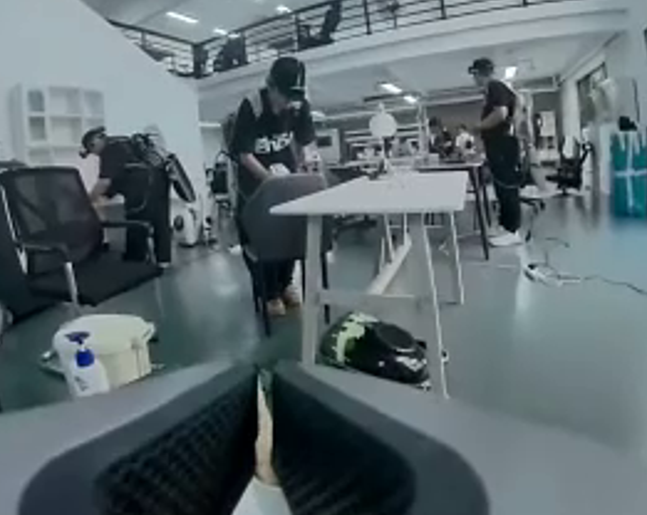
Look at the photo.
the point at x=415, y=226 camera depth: 1.1 metres
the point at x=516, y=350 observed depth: 1.6 metres
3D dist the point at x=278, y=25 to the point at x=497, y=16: 4.0 metres
